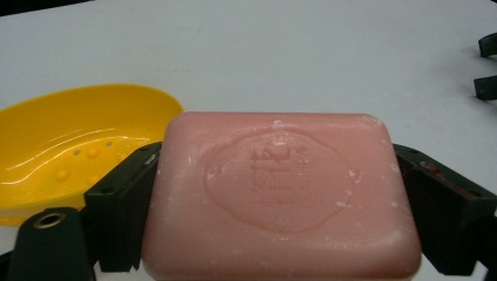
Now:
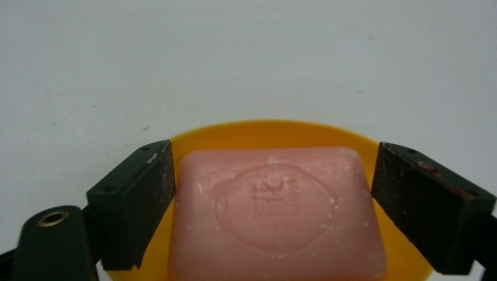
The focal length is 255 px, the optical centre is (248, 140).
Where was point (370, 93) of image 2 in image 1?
[196, 71]
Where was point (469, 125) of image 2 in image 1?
[266, 78]
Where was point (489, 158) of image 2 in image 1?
[278, 95]
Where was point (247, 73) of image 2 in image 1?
[96, 77]
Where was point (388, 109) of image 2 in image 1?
[208, 79]
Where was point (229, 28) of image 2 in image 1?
[80, 48]
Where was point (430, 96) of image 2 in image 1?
[240, 64]
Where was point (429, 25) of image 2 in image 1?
[243, 18]
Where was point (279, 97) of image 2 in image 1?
hidden
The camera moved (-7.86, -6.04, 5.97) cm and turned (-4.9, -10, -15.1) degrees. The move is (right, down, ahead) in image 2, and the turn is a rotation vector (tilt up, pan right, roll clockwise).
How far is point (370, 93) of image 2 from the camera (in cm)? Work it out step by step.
In image 1: (196, 71)
Lens distortion: small
With the camera's turn undone = (196, 71) rotated by (4.9, 10, 15.1) degrees = (263, 43)
Disparity in x = 263 - 370 = -107 px
Pixels from centre = 263 - 248 = 15 px
Depth = (focal length * move right - pixels from centre * move ahead) / disparity = (255 * (-7.86) - 15 * 5.97) / (-107) = (-2004.3 - 89.55) / (-107) = -2093.85 / (-107) = 19.6 cm
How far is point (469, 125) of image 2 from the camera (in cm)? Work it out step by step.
In image 1: (266, 78)
Lens distortion: small
With the camera's turn undone = (266, 78) rotated by (4.9, 10, 15.1) degrees = (332, 65)
Disparity in x = 332 - 469 = -137 px
Pixels from centre = 332 - 248 = 84 px
Depth = (focal length * move right - pixels from centre * move ahead) / disparity = (255 * (-7.86) - 84 * 5.97) / (-137) = (-2004.3 - 501.48) / (-137) = -2505.78 / (-137) = 18.3 cm
